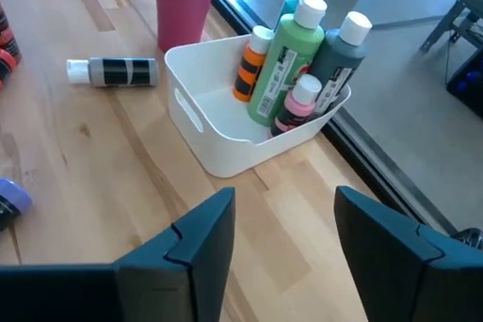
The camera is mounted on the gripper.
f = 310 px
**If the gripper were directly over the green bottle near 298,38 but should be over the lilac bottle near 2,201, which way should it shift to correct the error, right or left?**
left

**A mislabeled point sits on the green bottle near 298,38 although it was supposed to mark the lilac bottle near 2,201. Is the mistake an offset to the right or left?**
right

